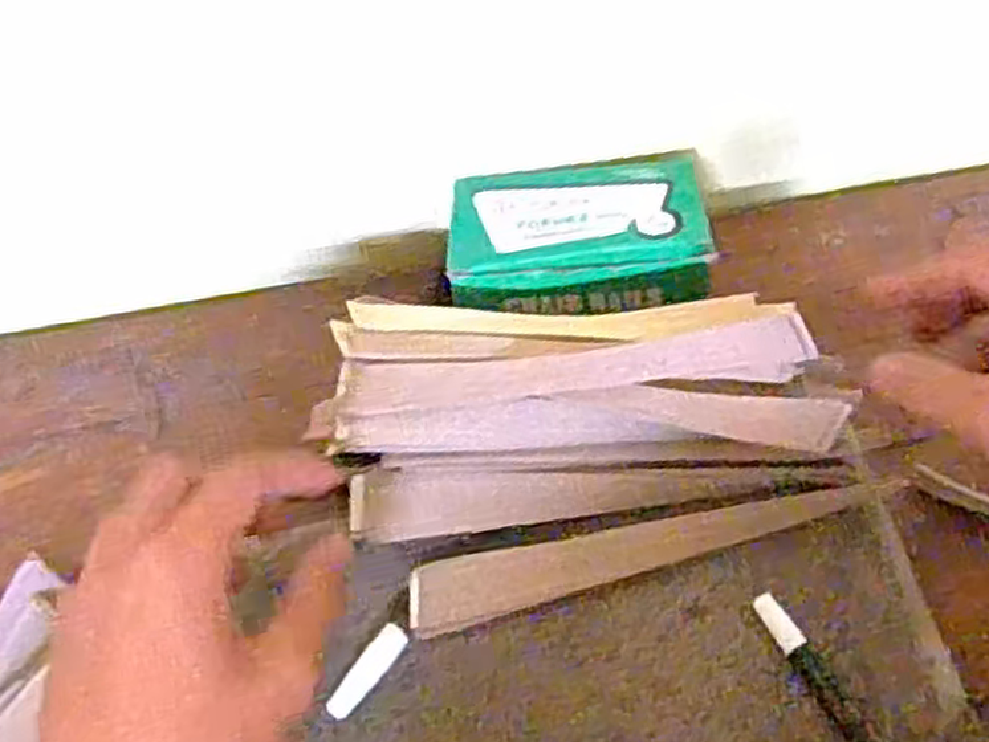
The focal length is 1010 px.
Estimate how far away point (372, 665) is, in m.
0.36
